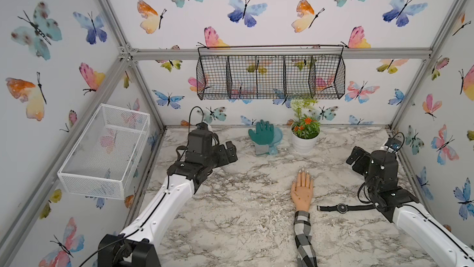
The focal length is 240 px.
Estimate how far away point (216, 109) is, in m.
1.197
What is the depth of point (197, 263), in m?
0.827
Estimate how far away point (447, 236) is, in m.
0.486
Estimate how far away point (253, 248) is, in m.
0.862
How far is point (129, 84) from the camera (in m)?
1.007
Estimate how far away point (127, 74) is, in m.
0.990
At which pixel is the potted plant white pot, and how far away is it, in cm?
(305, 131), 102.6 cm
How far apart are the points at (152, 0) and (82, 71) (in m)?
0.329
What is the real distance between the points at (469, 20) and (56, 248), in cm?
142.7
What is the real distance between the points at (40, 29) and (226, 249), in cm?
82.6
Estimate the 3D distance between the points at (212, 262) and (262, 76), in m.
0.728
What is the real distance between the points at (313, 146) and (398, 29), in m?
0.553
